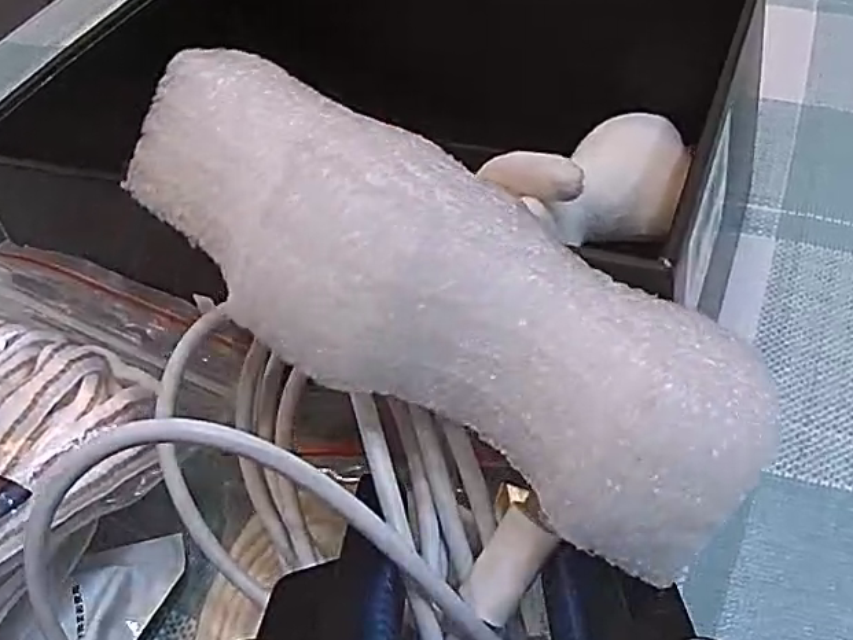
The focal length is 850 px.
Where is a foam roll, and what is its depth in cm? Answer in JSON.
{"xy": [388, 272], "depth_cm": 9.0}
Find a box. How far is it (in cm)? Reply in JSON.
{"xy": [486, 50], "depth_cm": 23.7}
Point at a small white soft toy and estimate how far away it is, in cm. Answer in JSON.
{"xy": [624, 180], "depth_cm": 20.7}
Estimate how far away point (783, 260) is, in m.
0.217
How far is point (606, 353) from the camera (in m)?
0.092
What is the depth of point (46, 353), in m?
0.156
